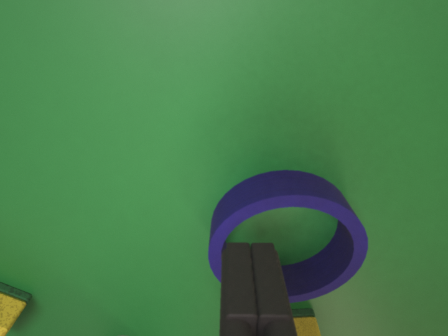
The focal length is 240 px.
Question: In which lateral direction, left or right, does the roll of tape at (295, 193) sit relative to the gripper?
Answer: right

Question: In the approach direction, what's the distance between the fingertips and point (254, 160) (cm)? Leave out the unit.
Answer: 4.6

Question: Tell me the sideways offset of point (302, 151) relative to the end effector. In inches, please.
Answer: 1.2 right

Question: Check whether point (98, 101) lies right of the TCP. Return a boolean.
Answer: false

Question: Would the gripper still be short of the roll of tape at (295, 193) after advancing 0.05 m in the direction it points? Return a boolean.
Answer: false

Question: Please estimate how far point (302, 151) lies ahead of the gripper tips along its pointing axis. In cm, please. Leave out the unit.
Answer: 4.6

